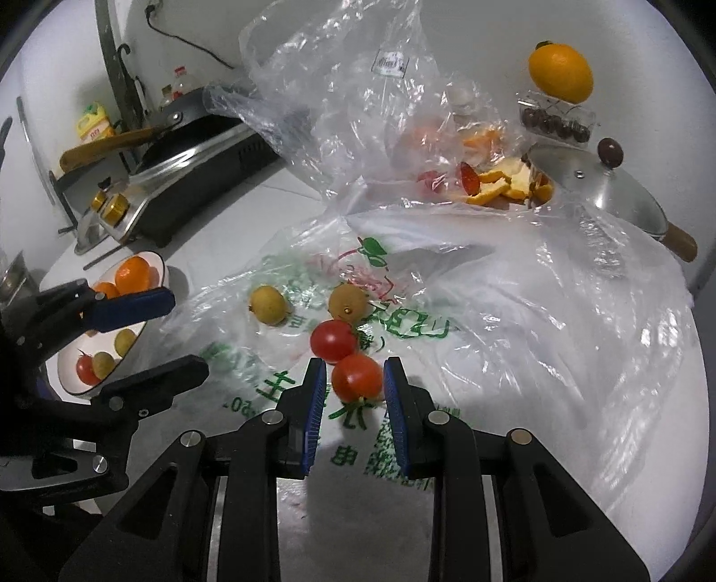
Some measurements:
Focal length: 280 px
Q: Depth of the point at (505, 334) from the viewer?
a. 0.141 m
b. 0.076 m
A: a.
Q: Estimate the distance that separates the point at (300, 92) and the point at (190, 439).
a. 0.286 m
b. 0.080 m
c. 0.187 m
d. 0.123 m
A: a.
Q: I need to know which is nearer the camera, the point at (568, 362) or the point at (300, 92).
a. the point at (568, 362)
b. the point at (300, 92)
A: a.
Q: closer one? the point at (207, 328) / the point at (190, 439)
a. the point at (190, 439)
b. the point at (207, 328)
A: a.
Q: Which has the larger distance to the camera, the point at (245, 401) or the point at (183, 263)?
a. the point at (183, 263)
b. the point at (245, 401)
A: a.
